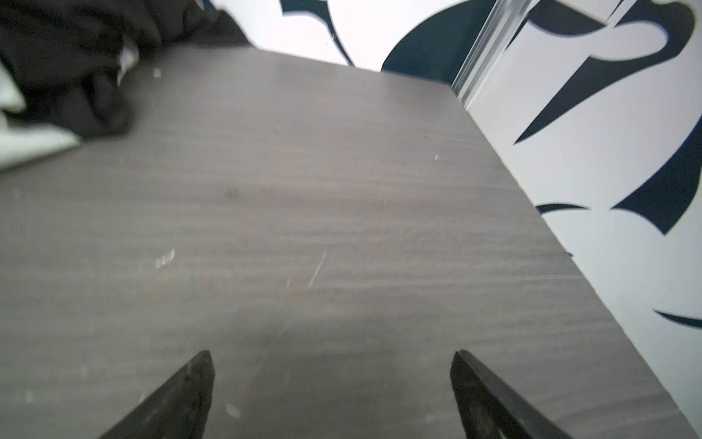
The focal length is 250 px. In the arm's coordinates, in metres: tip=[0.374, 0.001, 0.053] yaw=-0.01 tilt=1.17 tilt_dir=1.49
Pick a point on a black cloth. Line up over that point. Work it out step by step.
Black cloth: pixel (62, 38)
Going straight down, the gripper lands at: (320, 381)
Error right in the image ≈ -0.202 m
Error up in the image ≈ 0.186 m
Image right, in the arm's axes = (cos(yaw), sin(yaw)) = (cos(-0.01), sin(-0.01)) = (1.000, -0.010)
Image up, in the arm's axes = (-sin(yaw), cos(yaw)) = (0.010, 1.000)
Move = error right * image right + error up * image up = -0.202 * (1.000, -0.010) + 0.186 * (0.010, 1.000) = (-0.200, 0.188) m
Target = tip + move = (0.374, 0.001) + (-0.200, 0.188) = (0.174, 0.189) m
Distance to move = sqrt((-0.200)^2 + 0.188^2) = 0.274 m
Lined up to begin with (within 0.02 m)? 0.274 >= 0.02, so no
